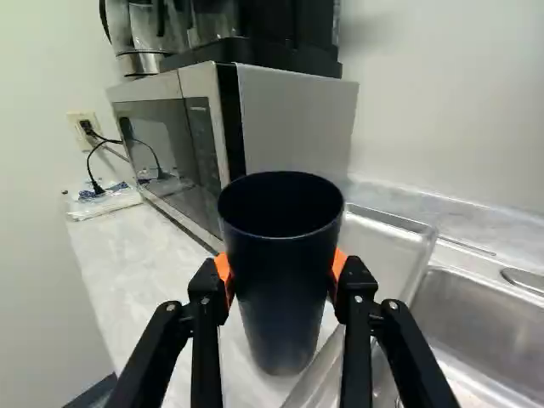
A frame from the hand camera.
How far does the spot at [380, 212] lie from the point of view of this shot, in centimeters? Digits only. 54.0
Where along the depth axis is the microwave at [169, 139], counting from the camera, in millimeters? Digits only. 364
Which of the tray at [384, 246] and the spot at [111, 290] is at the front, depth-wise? spot at [111, 290]
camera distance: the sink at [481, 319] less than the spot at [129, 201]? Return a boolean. True
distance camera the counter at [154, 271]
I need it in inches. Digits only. 14.7
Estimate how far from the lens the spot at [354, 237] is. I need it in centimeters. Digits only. 48.7
